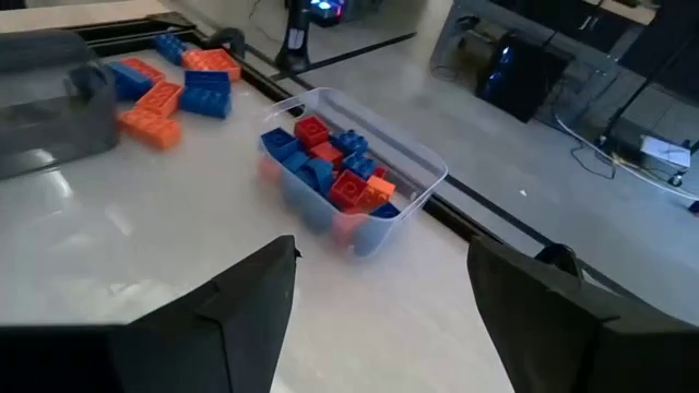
> So how far away from us is the surface at (x=54, y=266) in this picture? Give it in meters.
The z-distance from the camera to the surface at (x=54, y=266) is 0.30 m.
> So how far away from us is the surface at (x=165, y=18) in this picture? Give it in meters.
The z-distance from the camera to the surface at (x=165, y=18) is 0.62 m.
> So how far away from us is the surface at (x=611, y=259) in this picture? Give it in meters.
The z-distance from the camera to the surface at (x=611, y=259) is 1.75 m.
> So how far away from us is the surface at (x=360, y=33) in this picture? Give it in meters.
The z-distance from the camera to the surface at (x=360, y=33) is 3.04 m.
> So how far away from us is the surface at (x=522, y=163) in this picture? Give it in meters.
The z-distance from the camera to the surface at (x=522, y=163) is 2.19 m.
